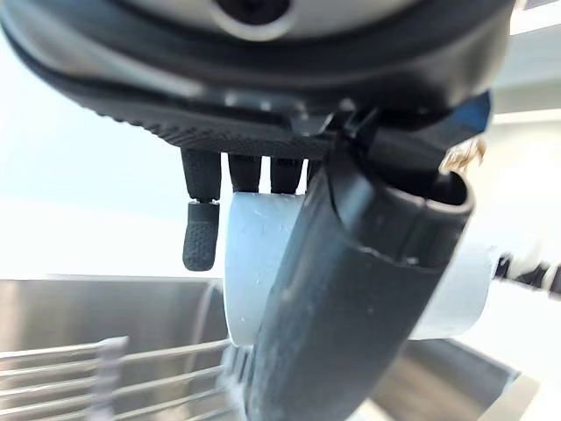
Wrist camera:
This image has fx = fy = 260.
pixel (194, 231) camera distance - 0.13 m
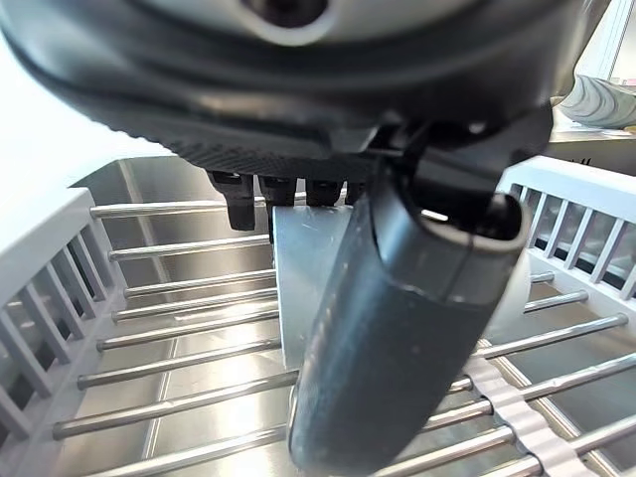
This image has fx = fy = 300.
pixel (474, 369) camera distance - 0.14 m
